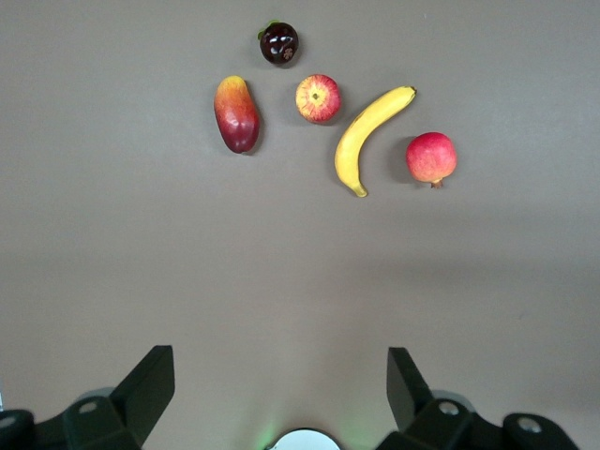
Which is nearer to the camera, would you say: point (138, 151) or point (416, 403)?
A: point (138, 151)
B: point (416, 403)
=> B: point (416, 403)
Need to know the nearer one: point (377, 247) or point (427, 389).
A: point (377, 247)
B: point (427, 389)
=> B: point (427, 389)
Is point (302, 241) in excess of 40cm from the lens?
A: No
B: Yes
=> B: Yes
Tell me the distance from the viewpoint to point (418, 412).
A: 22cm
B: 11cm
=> B: 11cm
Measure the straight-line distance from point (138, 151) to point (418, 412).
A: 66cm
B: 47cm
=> A: 66cm
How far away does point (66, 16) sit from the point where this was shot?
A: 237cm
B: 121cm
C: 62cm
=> C: 62cm
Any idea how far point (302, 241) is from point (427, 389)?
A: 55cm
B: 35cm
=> A: 55cm
